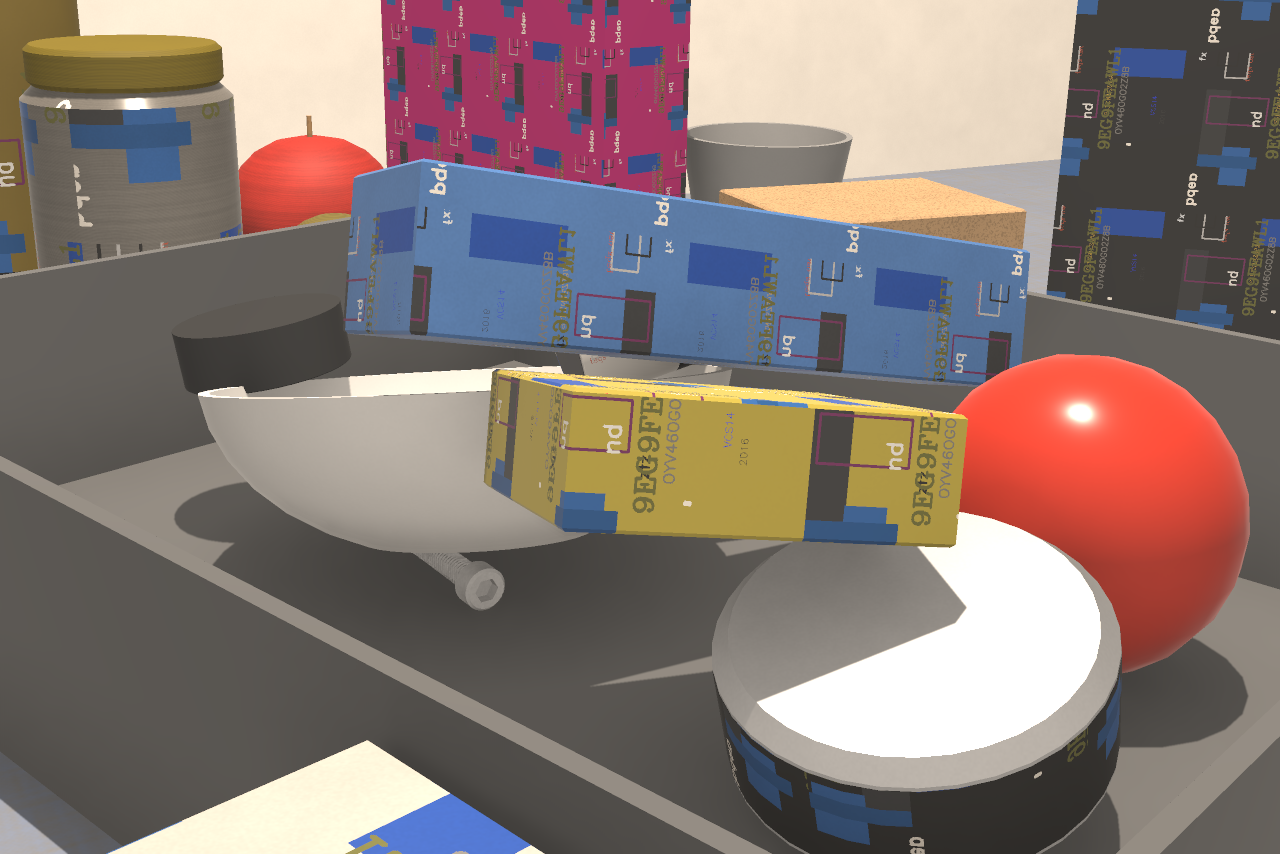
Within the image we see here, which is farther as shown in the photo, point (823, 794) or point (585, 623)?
point (585, 623)

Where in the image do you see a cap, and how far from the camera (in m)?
(262, 343), 0.448 m

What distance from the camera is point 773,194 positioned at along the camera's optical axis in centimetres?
59.8

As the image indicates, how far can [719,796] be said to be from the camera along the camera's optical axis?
339mm

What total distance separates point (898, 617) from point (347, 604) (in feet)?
0.56

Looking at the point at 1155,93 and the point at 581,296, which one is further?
the point at 1155,93

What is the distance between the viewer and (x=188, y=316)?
529mm

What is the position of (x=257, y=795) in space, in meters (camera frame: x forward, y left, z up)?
(0.226, 0.056, -0.054)

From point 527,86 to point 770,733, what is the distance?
1.661ft

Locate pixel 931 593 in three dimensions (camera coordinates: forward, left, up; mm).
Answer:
(327, -62, -36)

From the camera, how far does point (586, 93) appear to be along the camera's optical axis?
2.357ft

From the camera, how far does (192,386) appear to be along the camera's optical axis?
460mm

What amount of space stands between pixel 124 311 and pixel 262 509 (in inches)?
3.34

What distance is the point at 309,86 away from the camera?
3.130ft

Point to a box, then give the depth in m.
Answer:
[672, 279], 0.374 m

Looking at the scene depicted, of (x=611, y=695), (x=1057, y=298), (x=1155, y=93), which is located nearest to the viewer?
(x=611, y=695)

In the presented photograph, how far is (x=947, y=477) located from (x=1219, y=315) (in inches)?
12.63

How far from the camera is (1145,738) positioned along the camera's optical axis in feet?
1.20

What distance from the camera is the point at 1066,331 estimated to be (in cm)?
47.4
